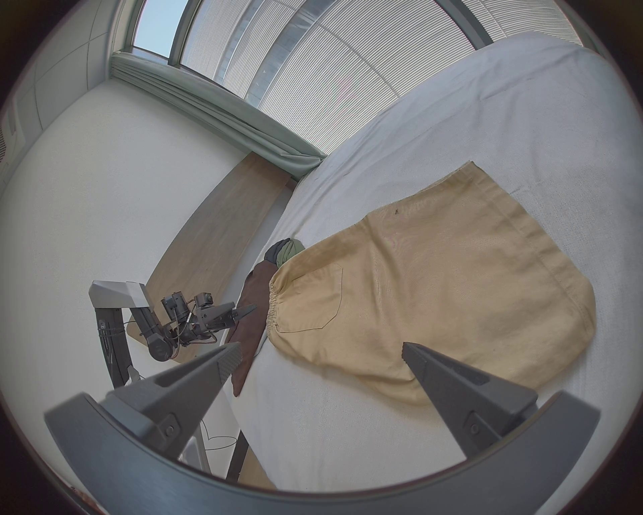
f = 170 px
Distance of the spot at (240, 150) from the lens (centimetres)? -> 119 cm.
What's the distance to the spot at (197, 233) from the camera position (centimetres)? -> 87 cm.
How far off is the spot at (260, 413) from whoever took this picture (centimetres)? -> 27 cm.
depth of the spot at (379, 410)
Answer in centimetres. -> 14 cm.
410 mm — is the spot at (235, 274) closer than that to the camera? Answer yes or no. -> No.
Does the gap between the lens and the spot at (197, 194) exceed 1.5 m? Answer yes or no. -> No.
